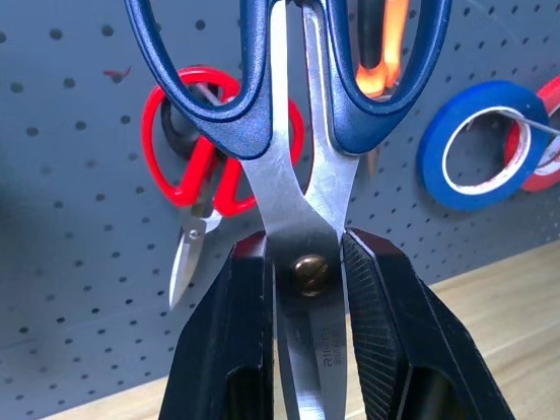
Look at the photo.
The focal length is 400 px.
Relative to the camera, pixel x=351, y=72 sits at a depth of 90 mm.
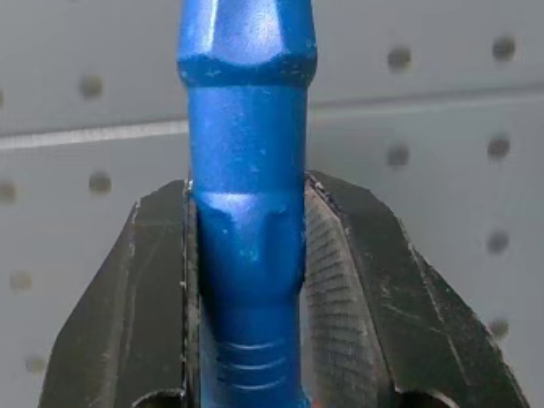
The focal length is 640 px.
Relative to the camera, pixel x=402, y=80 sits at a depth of 179 mm.
